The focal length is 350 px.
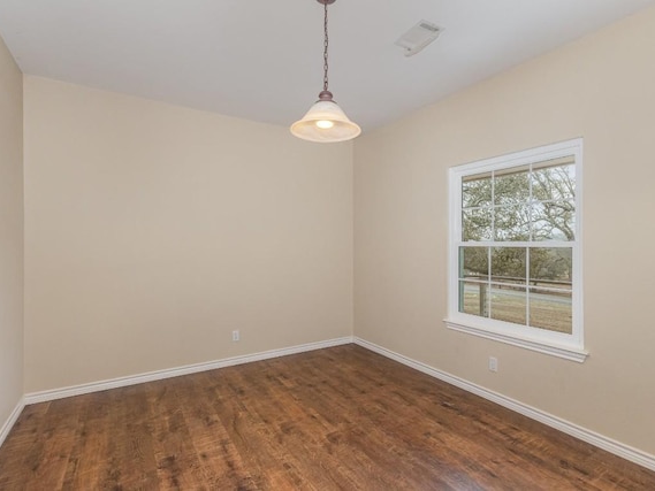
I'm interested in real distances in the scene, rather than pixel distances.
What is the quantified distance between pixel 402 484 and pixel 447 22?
2847mm

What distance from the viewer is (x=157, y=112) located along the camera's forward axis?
359 centimetres

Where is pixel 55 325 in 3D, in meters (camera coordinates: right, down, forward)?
(-2.37, 0.70, 3.17)

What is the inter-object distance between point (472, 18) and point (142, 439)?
11.8 ft

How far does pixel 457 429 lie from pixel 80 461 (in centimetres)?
252

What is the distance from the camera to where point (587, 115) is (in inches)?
93.7

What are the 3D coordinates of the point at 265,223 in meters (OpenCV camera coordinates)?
(-0.73, -0.26, 4.22)

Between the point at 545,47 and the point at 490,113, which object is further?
the point at 490,113

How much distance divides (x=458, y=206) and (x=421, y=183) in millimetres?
500

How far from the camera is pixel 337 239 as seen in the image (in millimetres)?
4744

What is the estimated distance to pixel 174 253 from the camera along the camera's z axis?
370 cm

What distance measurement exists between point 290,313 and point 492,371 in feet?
7.69

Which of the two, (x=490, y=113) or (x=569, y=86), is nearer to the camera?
(x=569, y=86)

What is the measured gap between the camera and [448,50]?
8.55ft

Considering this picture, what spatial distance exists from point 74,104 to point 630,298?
460 centimetres

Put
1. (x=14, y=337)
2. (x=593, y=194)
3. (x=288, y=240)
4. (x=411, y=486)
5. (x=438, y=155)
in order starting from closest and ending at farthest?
1. (x=411, y=486)
2. (x=593, y=194)
3. (x=14, y=337)
4. (x=438, y=155)
5. (x=288, y=240)

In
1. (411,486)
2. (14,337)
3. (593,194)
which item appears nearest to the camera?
(411,486)

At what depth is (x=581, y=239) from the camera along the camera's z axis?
2432 mm

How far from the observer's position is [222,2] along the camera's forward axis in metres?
2.13

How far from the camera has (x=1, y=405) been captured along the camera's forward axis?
2521mm

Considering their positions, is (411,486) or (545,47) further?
(545,47)

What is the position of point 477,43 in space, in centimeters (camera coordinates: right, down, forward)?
(107, -145, 250)

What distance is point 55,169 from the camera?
3171 mm
